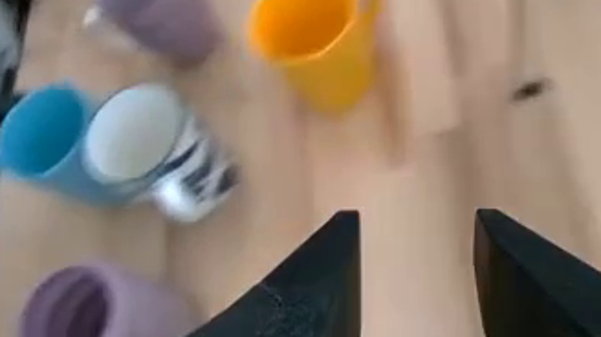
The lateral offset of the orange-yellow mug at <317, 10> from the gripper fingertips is 5.4 centimeters to the left.
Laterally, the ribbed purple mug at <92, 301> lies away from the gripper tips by 21.9 centimeters to the left.
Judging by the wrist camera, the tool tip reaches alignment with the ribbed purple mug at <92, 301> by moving down.
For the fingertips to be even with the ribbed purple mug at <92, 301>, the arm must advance 27.8 centimeters.
